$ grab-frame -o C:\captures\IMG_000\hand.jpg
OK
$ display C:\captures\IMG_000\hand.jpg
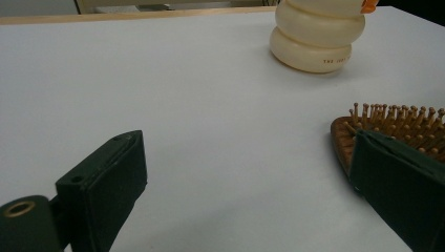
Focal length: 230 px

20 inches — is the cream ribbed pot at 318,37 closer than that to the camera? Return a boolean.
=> true
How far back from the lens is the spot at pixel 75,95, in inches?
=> ~8.3 inches
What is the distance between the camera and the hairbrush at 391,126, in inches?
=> ~7.4 inches
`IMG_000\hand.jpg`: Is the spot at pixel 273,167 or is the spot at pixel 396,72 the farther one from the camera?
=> the spot at pixel 396,72
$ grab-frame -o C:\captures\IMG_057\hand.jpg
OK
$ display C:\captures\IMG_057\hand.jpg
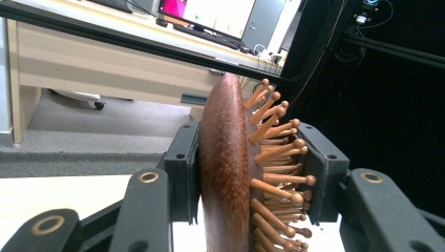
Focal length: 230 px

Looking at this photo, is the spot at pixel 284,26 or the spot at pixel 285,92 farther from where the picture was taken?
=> the spot at pixel 284,26
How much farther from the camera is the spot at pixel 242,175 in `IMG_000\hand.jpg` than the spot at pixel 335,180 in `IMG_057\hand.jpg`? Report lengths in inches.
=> 3.3 inches
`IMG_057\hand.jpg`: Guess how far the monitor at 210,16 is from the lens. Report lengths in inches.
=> ~61.2 inches
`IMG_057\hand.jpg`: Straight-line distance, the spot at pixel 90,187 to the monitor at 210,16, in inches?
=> ~58.4 inches
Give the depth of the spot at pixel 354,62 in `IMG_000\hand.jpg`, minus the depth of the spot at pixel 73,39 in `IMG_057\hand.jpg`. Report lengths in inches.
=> -28.2 inches
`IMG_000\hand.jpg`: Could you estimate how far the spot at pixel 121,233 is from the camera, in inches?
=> ~5.0 inches
